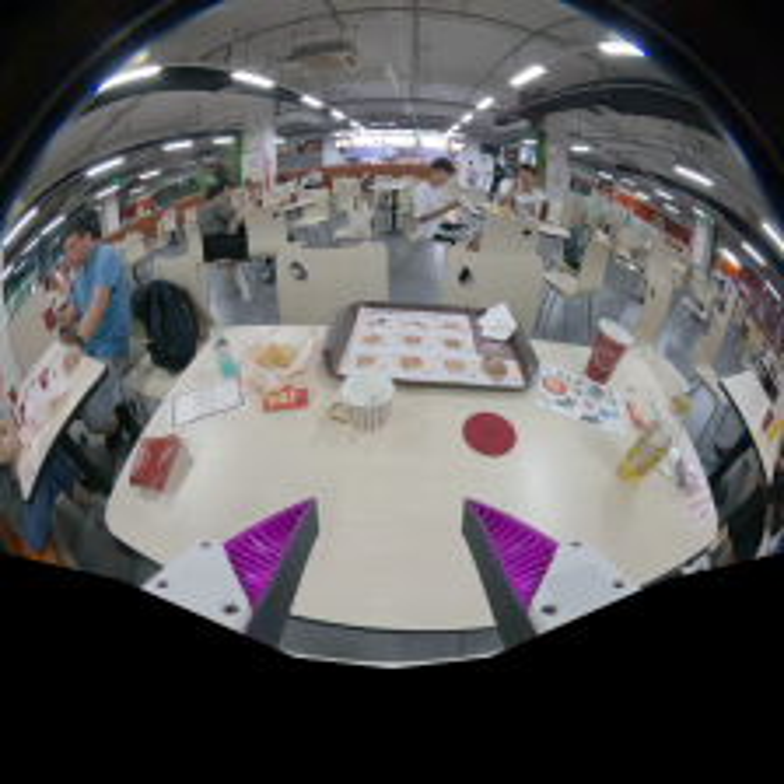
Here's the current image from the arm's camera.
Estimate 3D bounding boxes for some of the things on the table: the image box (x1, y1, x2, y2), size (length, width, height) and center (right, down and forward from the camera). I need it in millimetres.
white striped cup: [340, 371, 396, 430]; [79, 75, 59]; [-37, 16, 479] mm

